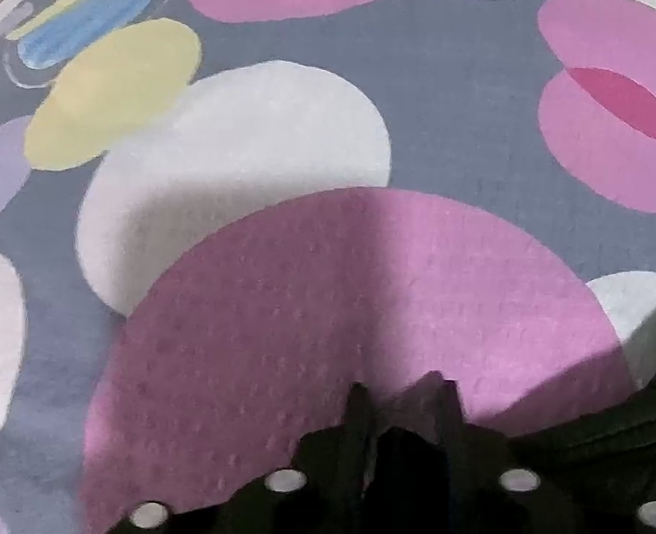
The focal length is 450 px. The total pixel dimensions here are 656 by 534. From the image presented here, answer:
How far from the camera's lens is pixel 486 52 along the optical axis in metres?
0.175

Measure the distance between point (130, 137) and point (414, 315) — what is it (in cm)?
13.7

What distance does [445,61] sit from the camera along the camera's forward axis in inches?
6.81

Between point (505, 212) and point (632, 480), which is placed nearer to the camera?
point (632, 480)

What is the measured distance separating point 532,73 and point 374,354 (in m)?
0.139

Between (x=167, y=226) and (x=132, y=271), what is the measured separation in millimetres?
19

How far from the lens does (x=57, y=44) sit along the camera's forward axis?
23.1 cm

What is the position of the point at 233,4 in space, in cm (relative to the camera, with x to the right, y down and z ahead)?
(-5.8, -14.4, 21.7)

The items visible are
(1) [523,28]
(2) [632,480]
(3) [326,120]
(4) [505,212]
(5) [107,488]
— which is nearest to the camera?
(2) [632,480]

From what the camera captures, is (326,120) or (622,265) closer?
(622,265)

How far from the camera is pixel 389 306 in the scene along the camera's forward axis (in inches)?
4.83

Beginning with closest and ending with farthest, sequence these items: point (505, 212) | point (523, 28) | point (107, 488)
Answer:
1. point (107, 488)
2. point (505, 212)
3. point (523, 28)

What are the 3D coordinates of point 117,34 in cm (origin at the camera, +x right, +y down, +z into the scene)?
(-12.9, -13.5, 22.0)

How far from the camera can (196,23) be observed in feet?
0.694

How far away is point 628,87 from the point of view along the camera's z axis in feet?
0.523

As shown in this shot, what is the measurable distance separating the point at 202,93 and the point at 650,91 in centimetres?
20.1

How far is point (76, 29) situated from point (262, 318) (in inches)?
10.12

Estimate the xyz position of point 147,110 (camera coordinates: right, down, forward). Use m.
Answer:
(-0.081, -0.068, 0.178)

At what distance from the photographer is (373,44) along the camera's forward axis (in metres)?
0.182

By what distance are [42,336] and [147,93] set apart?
4.51 inches

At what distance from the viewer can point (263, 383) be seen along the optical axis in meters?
0.116

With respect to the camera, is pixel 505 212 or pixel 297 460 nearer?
pixel 297 460

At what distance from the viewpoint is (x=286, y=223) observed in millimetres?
140
